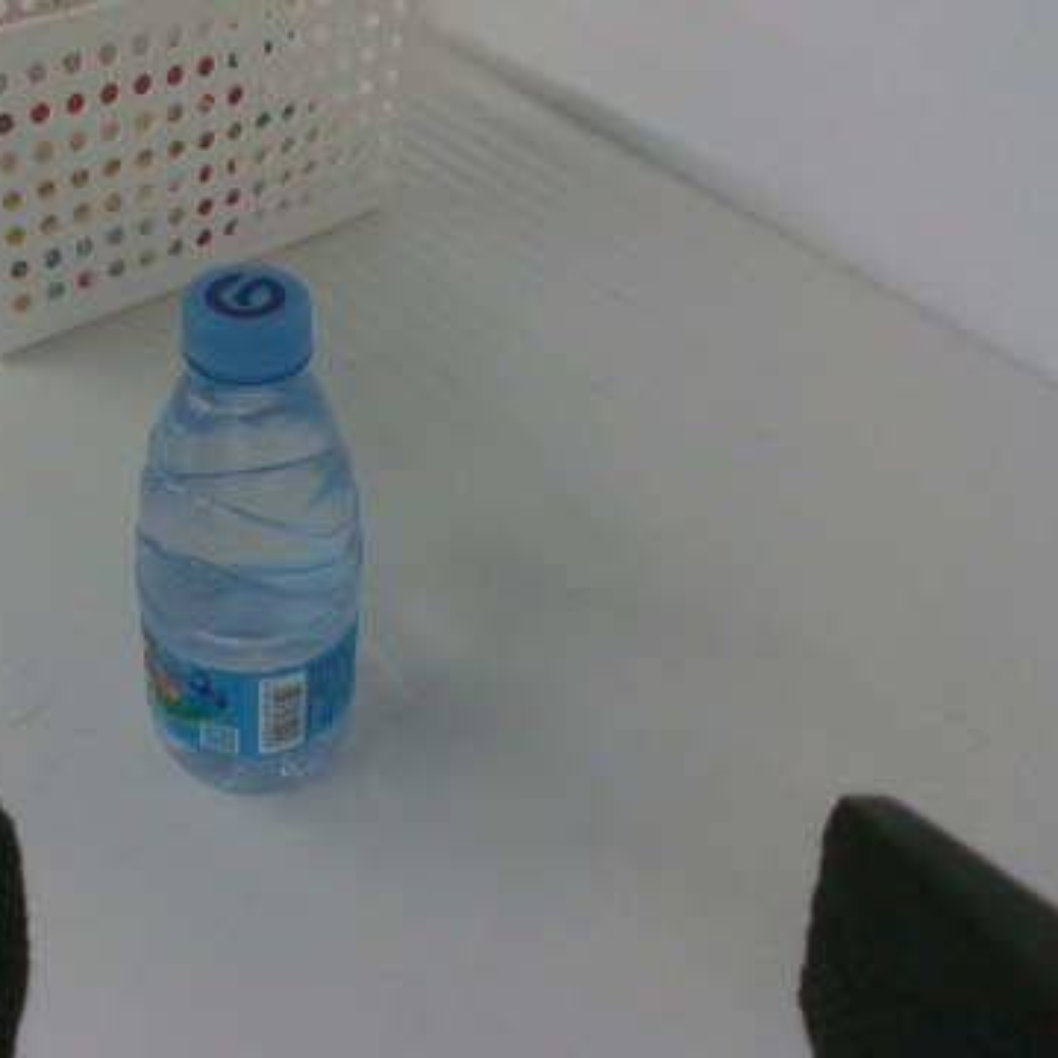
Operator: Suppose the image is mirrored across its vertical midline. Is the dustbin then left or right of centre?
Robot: right
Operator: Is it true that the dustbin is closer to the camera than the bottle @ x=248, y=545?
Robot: no
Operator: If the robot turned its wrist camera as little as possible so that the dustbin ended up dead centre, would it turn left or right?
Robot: left
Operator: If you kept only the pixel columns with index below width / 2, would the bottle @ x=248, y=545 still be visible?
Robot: yes
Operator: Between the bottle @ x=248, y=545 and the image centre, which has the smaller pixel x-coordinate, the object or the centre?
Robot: the object
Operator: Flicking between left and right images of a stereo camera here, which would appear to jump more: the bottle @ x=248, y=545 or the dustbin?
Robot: the bottle
